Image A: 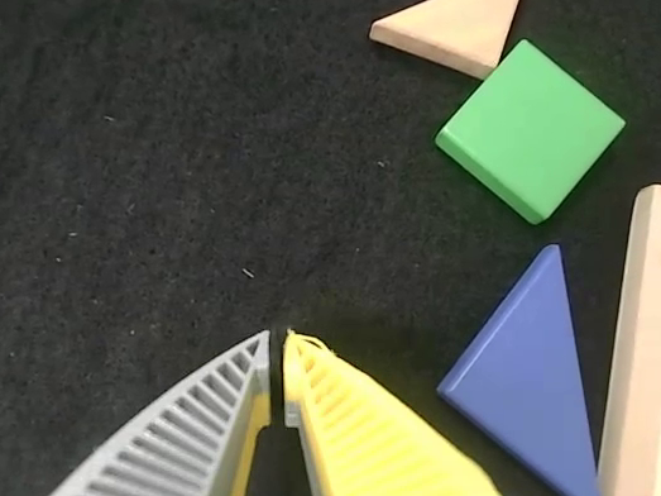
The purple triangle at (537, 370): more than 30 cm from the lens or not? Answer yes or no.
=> no
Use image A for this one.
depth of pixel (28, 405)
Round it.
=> 13 cm
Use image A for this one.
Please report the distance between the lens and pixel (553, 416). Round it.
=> 14 cm
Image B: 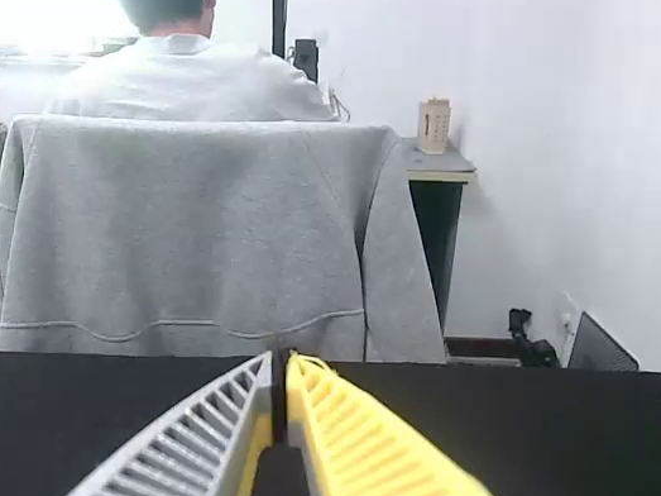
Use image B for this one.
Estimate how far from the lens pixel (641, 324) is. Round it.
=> 138 cm
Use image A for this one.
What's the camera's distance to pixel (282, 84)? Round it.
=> 15 cm
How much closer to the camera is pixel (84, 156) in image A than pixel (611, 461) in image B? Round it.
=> 34 cm
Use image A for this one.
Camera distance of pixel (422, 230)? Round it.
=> 15 cm
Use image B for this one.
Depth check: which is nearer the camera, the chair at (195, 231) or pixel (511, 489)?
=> pixel (511, 489)
